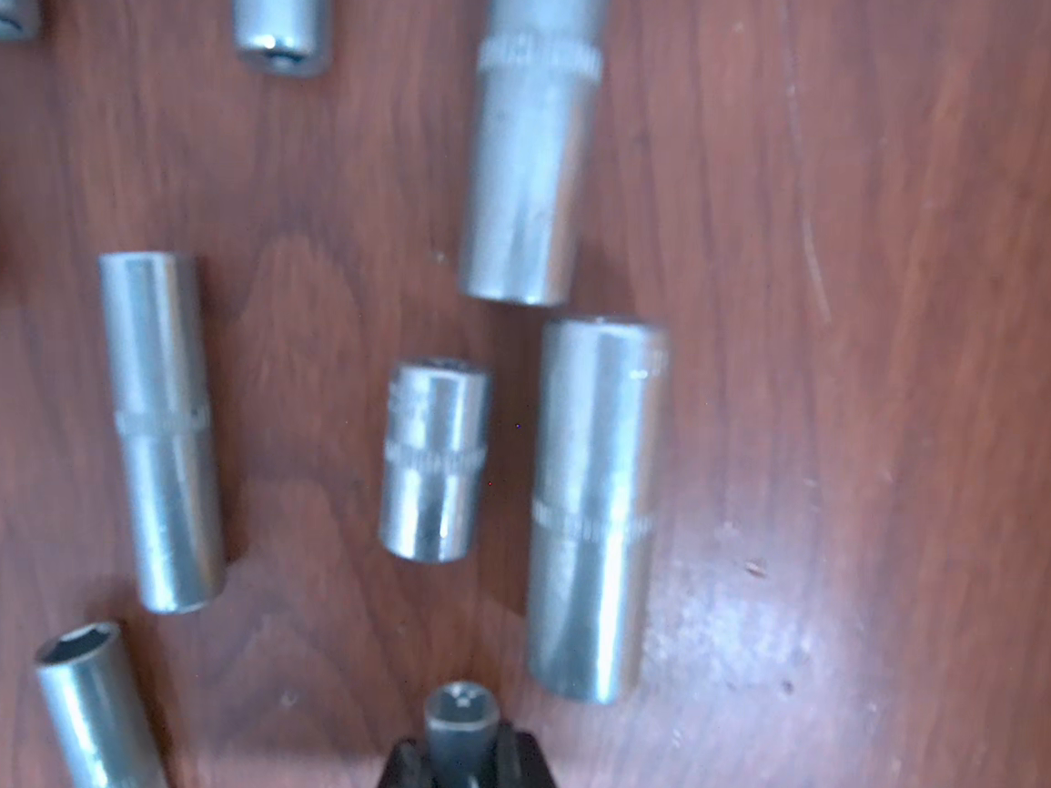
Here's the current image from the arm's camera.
1. Is it left or right that the slim socket seen at <150, 312> needs to move in order to be horizontally centred in the image?
A: right
B: left
A: right
2. Could you check if the long socket seen at <605, 358> is to the left or right of the slim socket seen at <150, 312> in this image?
A: right
B: left
A: right
